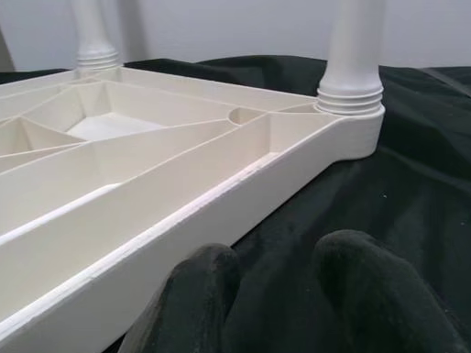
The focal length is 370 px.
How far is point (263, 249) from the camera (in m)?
0.167
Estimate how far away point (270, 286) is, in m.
0.145
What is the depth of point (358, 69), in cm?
22.6
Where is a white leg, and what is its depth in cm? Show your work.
Location: (350, 87)
Opposite edges: (329, 55), (379, 58)
Size in pixels = √((379 − 329)² + (58 − 55)²) = 50 px
Real size ≈ 3.1 cm
Distance = focal length × real size ÷ size in pixels = 370 × 3.1 ÷ 50 = 22.9 cm
